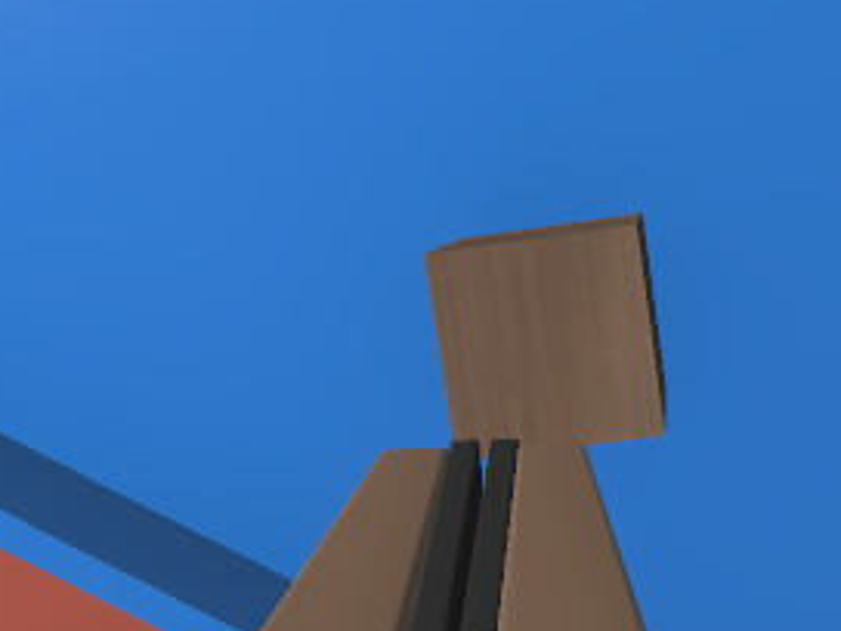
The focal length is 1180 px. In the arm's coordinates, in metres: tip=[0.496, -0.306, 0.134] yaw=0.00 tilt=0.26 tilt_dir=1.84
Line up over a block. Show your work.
Block: pixel (551, 335)
Spot straight below the gripper: (550, 387)
Gap right in the image ≈ 0.000 m
Gap up in the image ≈ 0.007 m
Image right, in the arm's axes = (cos(yaw), sin(yaw)) = (cos(0.00), sin(0.00)) = (1.000, 0.000)
Image up, in the arm's axes = (-sin(yaw), cos(yaw)) = (0.000, 1.000)
Move = gap right × image right + gap up × image up = 0.000 × (1.000, 0.000) + 0.007 × (0.000, 1.000) = (0.000, 0.007) m
Goal = tip + move = (0.496, -0.306) + (0.000, 0.007) = (0.496, -0.299) m
Distance to move = √(0.000² + 0.007²) = 0.007 m
Already lined up (within 0.02 m)? 0.007 < 0.02, so yes
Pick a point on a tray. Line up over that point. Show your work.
Tray: pixel (839, 137)
Spot straight below the gripper: (550, 387)
Gap right in the image ≈ 0.040 m
Gap up in the image ≈ 0.031 m
Image right, in the arm's axes = (cos(yaw), sin(yaw)) = (cos(0.00), sin(0.00)) = (1.000, 0.000)
Image up, in the arm's axes = (-sin(yaw), cos(yaw)) = (0.000, 1.000)
Move = gap right × image right + gap up × image up = 0.040 × (1.000, 0.000) + 0.031 × (0.000, 1.000) = (0.040, 0.031) m
Goal = tip + move = (0.496, -0.306) + (0.040, 0.031) = (0.536, -0.275) m
Distance to move = √(0.040² + 0.031²) = 0.051 m
Already lined up (within 0.02 m)? 0.051 ≥ 0.02, so no
